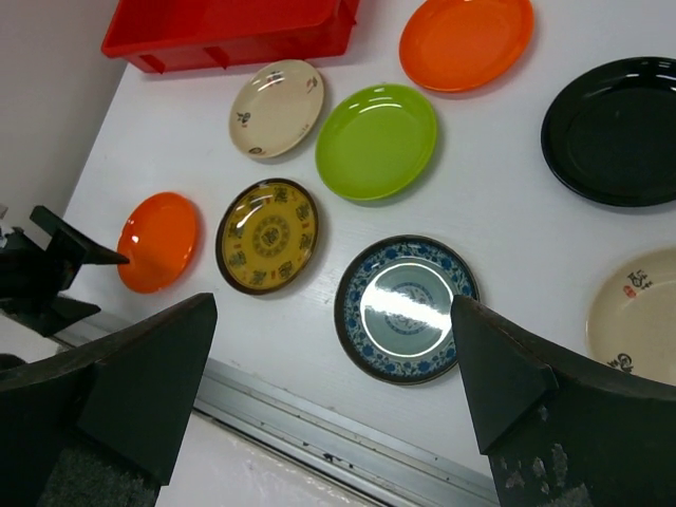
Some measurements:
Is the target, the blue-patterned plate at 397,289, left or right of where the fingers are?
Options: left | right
right
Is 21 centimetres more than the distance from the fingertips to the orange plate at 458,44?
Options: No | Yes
No
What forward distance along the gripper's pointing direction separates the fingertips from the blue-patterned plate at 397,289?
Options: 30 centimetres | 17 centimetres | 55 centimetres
17 centimetres
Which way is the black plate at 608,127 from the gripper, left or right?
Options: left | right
right
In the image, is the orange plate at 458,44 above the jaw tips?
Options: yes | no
yes
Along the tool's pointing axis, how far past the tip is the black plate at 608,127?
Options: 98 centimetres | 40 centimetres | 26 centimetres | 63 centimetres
26 centimetres
